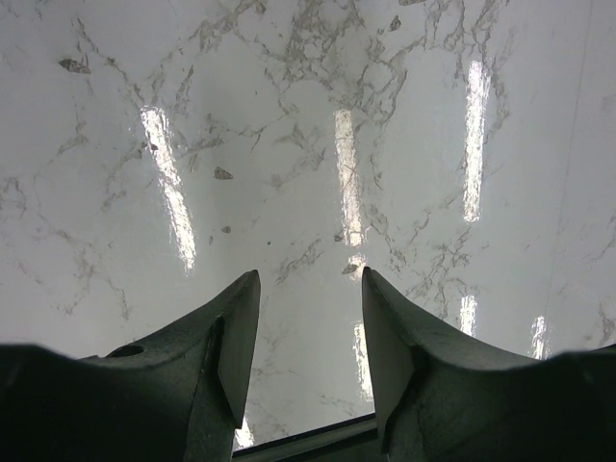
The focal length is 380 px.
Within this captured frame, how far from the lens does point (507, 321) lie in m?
0.310

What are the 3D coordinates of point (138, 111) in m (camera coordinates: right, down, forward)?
(-0.091, -0.063, 0.194)

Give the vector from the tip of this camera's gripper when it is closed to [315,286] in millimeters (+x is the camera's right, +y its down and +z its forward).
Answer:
(3, 18, 106)

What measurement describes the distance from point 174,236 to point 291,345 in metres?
0.112

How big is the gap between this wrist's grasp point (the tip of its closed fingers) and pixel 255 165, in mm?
94

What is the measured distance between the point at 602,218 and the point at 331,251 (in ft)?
0.721

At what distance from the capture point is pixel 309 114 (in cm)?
21.4

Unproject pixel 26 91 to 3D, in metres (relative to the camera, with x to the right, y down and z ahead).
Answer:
(-0.139, -0.068, 0.180)

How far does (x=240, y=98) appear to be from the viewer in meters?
0.203

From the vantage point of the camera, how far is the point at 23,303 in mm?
216

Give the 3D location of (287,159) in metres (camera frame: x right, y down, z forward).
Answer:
(-0.015, -0.043, 0.220)

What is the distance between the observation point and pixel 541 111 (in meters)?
0.246

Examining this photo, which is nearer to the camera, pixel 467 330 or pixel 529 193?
pixel 529 193

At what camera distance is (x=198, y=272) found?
23.3 centimetres

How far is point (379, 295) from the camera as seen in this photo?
4.54 inches

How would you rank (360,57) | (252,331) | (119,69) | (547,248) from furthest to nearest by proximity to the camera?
(547,248) > (360,57) > (119,69) > (252,331)

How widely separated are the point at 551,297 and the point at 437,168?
0.166 metres

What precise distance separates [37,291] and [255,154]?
0.487 ft

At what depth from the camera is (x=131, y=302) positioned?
230 millimetres

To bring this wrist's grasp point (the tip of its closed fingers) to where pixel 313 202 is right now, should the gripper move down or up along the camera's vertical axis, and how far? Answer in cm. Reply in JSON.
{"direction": "up", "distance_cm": 3.7}

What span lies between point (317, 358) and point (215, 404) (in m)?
0.204

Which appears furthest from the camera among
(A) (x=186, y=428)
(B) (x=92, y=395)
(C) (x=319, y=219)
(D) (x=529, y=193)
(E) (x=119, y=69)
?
(D) (x=529, y=193)

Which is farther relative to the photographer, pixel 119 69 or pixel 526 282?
pixel 526 282

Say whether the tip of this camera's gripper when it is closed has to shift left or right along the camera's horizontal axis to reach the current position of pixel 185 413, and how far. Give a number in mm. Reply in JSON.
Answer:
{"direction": "left", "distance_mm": 20}

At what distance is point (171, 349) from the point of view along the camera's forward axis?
75mm

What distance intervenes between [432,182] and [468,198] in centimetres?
3.2

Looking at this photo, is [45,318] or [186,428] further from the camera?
[45,318]
